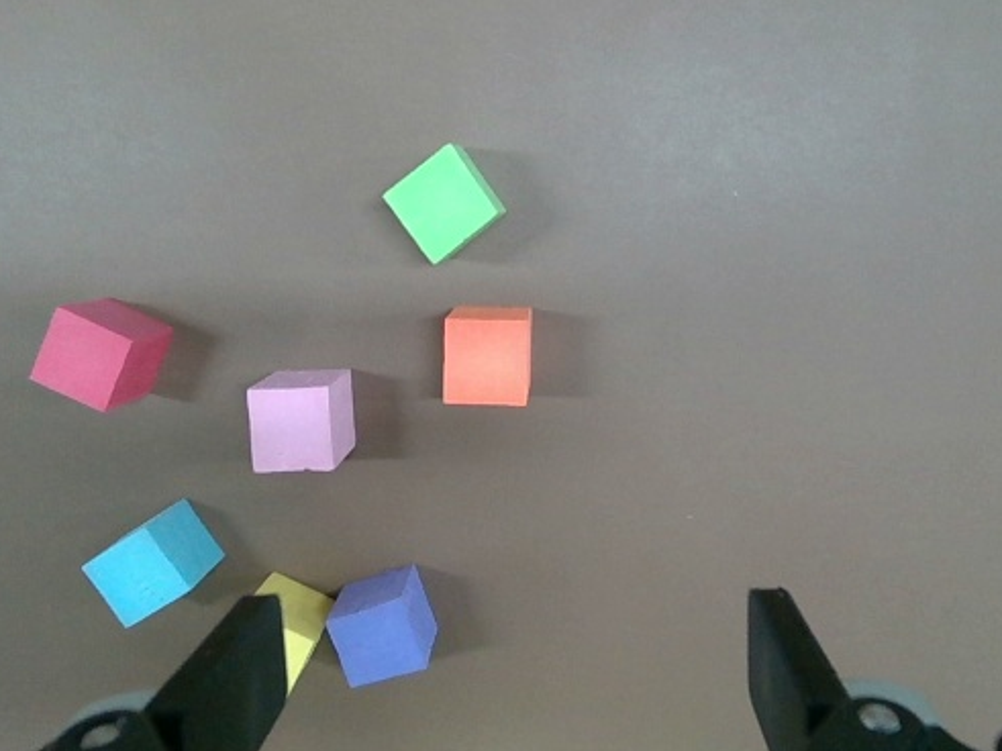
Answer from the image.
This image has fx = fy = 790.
- To grasp the green cube at <445, 203>, what opening width is needed? Answer in a sentence.
- I'd estimate 6.2 cm.
